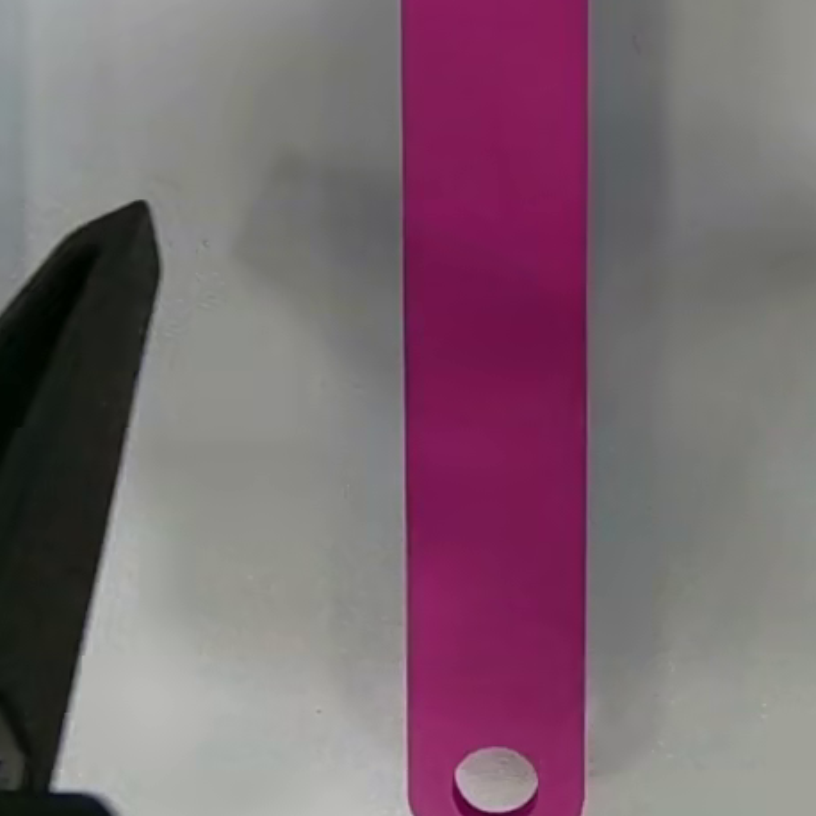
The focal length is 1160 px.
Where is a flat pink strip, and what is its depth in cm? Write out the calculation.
Position in the image: (494, 253)
Endpoints: (403, 260), (587, 260)
Span in pixels = 587 - 403 = 184 px
Actual span ≈ 1.9 cm
Distance = focal length × actual span / span in pixels = 1160 × 1.9 / 184 = 12.0 cm
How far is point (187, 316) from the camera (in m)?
0.138
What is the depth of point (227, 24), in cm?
13.6
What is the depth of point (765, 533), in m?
0.135
